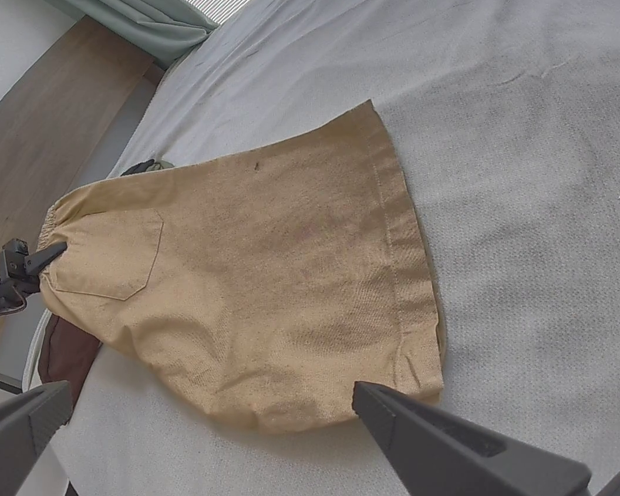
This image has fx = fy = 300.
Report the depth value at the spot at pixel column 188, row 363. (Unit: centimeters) 24.2 centimeters or so.
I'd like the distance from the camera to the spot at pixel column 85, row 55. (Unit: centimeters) Depth: 86.5 centimeters.
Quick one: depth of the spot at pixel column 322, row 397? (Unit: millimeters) Somewhere near 179 millimeters.
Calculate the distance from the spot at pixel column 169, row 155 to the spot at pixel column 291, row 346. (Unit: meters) That's roughly 0.534 meters.
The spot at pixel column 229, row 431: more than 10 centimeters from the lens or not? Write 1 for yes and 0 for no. 1
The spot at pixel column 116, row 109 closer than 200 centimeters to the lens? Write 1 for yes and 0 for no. 1
